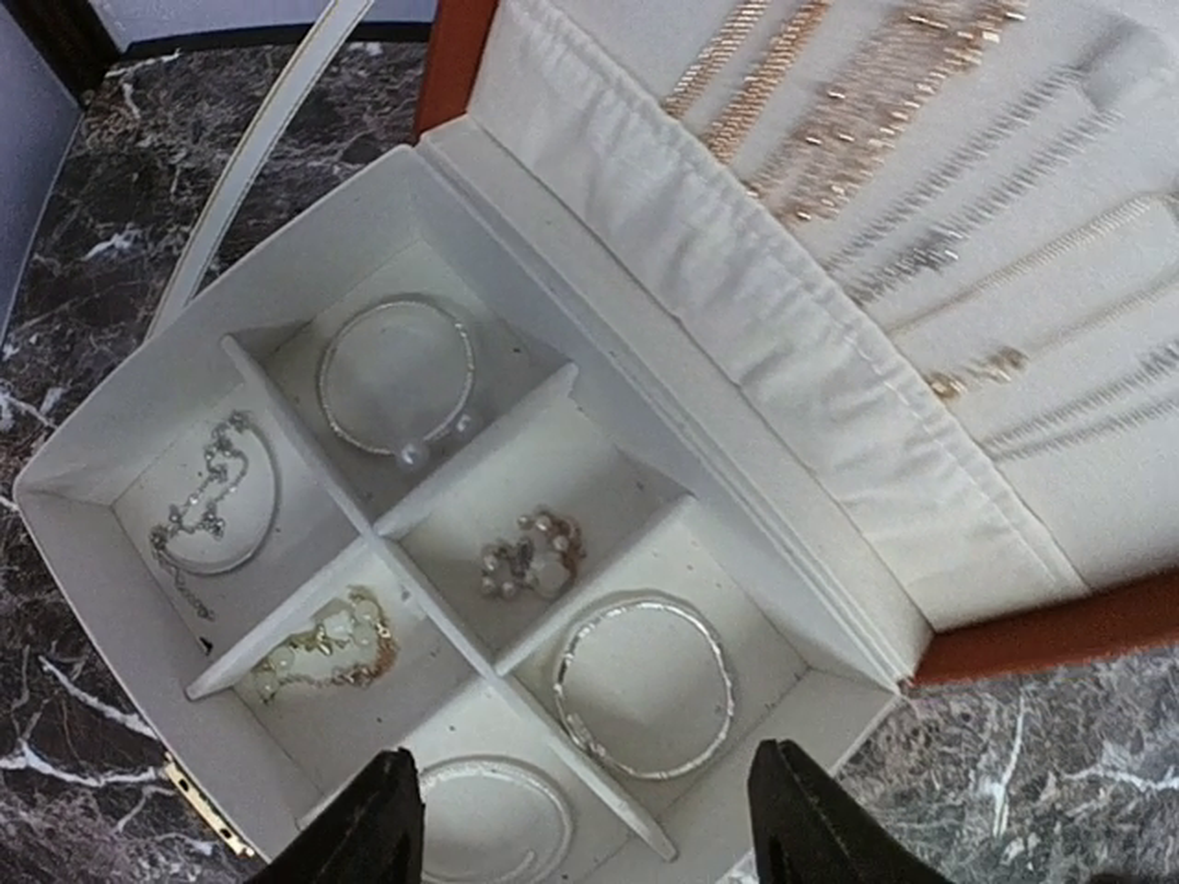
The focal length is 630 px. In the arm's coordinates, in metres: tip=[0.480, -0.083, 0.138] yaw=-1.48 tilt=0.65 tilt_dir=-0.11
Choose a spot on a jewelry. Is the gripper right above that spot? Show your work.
Jewelry: pixel (559, 691)
Where the gripper would land: (536, 676)
Offset right in the picture ≈ 0.008 m
Offset up in the picture ≈ -0.006 m
Picture right, in the arm's axes = (cos(yaw), sin(yaw)) = (cos(-1.48), sin(-1.48)) = (0.091, -0.996)
Picture up, in the arm's axes = (-sin(yaw), cos(yaw)) = (0.996, 0.091)
Move = offset right · picture right + offset up · picture up = 0.008 · (0.091, -0.996) + (-0.006) · (0.996, 0.091) = (-0.005, -0.009) m
New position = tip + move = (0.480, -0.083) + (-0.005, -0.009) = (0.475, -0.092) m
Distance to move = √((-0.005)² + (-0.009)²) = 0.010 m
Lined up (within 0.02 m)? 0.010 < 0.02, so yes
